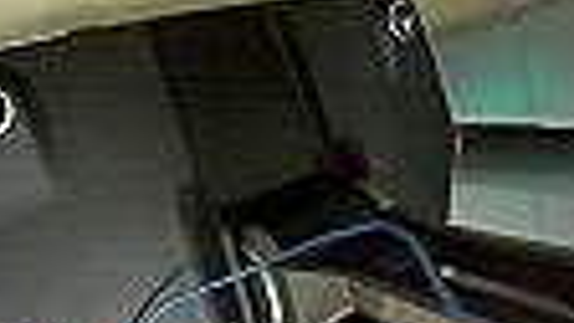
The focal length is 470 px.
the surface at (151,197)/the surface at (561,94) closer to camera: the surface at (151,197)
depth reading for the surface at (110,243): 48.0 centimetres
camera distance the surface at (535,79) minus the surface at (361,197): 22.7 centimetres
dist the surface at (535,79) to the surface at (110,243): 68.7 centimetres
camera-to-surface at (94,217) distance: 47.7 centimetres
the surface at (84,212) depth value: 47.4 centimetres
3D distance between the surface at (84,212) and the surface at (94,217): 1.1 centimetres
